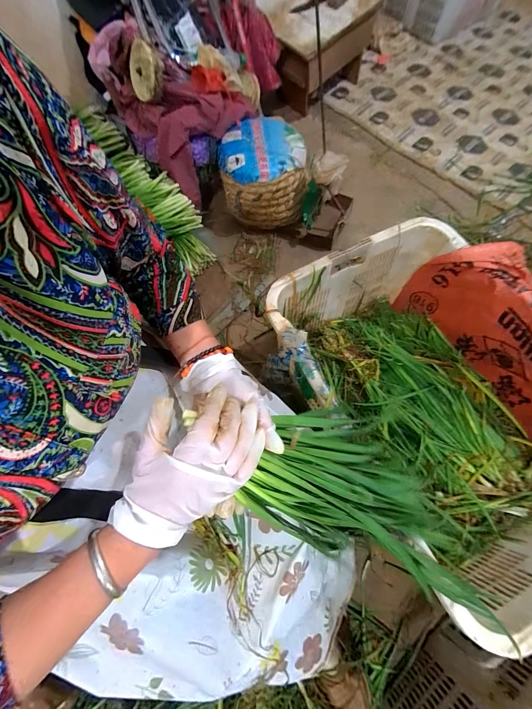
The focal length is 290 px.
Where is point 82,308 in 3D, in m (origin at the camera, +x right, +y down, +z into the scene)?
(-0.117, -0.029, 0.183)

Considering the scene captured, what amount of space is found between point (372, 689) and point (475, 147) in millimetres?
1999

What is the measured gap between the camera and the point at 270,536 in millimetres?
436

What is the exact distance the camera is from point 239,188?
3.296ft

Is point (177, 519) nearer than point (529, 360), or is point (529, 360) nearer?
point (177, 519)

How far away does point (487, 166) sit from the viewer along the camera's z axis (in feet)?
4.31

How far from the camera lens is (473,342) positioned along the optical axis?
0.72m

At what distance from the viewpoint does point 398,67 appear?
1804mm

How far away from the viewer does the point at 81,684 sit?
0.36 metres

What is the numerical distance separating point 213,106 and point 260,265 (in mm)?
510

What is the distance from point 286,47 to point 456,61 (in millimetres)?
1348

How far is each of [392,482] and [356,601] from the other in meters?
0.51

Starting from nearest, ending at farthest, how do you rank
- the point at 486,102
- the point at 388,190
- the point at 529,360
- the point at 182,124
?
the point at 529,360
the point at 182,124
the point at 388,190
the point at 486,102

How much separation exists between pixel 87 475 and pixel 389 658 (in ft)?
2.71

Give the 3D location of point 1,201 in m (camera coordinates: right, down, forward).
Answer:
(-0.128, -0.074, 0.139)

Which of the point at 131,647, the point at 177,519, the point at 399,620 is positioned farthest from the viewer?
the point at 399,620

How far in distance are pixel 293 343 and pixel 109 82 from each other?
3.564 feet

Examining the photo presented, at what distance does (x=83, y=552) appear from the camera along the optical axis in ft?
0.77

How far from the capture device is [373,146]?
144.2 centimetres

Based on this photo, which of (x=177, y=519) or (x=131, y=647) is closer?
(x=177, y=519)

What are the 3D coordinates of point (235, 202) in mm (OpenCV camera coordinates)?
(-114, -569, 1078)

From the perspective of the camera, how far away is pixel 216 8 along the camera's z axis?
105.3 centimetres

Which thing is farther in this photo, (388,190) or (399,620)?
(388,190)
